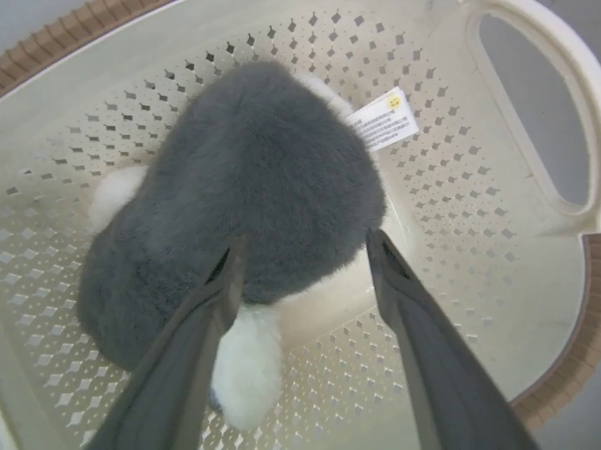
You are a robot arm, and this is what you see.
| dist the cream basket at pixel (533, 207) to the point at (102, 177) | 0.29 m |
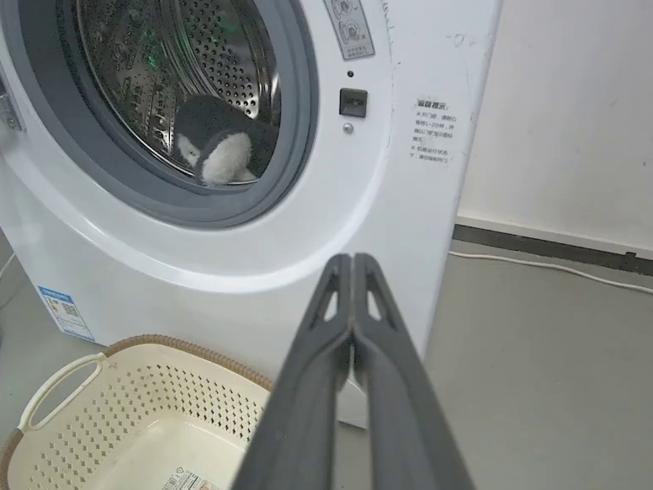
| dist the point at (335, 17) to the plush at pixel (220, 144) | 0.28 m |
